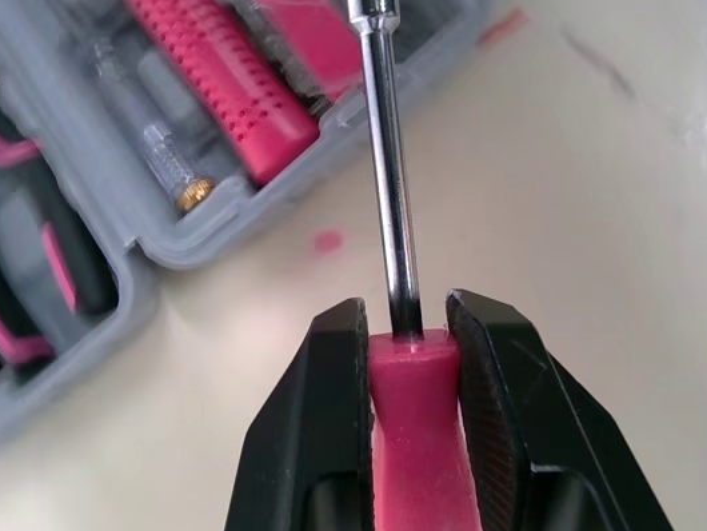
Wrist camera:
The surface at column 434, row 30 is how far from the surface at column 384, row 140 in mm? 66 mm
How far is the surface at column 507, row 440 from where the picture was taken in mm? 63 mm
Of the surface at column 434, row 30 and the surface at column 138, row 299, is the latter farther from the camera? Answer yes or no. yes
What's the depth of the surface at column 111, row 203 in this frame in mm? 153 mm
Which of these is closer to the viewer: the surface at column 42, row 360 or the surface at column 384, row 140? the surface at column 384, row 140
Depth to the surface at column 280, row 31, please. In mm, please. 146 mm
